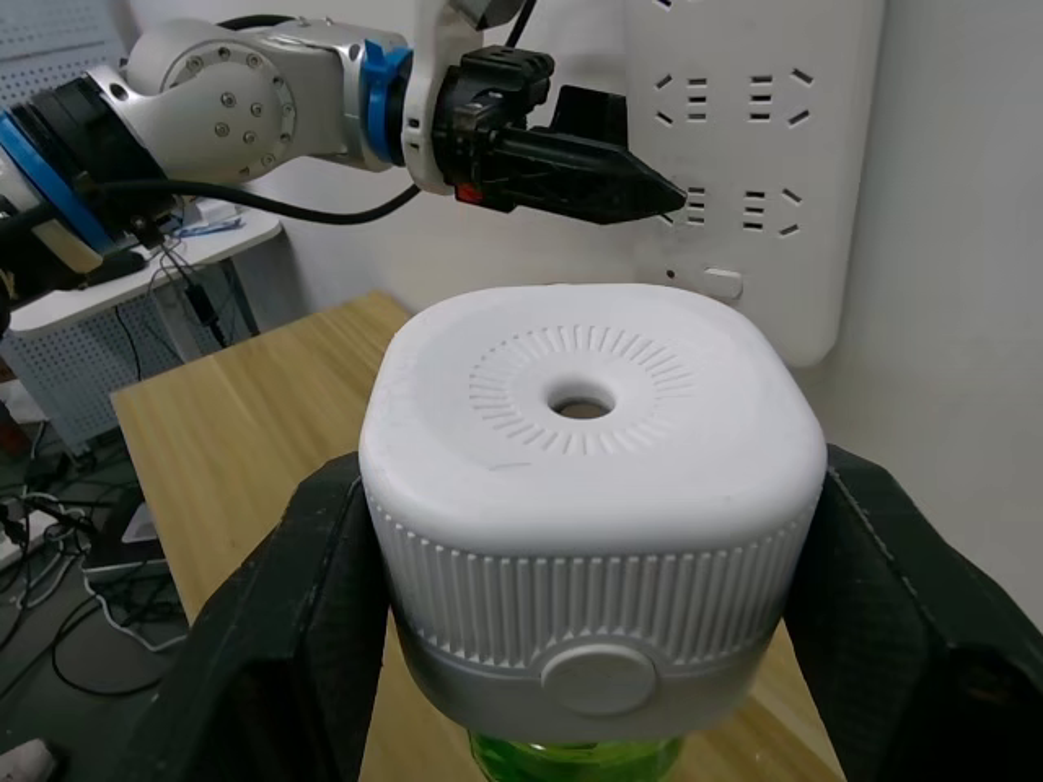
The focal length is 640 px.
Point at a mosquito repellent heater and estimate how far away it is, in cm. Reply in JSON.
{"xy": [587, 505], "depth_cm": 6.3}
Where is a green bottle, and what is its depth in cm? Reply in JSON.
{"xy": [572, 756], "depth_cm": 8.4}
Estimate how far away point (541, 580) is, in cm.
6.3
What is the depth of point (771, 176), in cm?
23.2
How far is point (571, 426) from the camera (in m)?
0.075
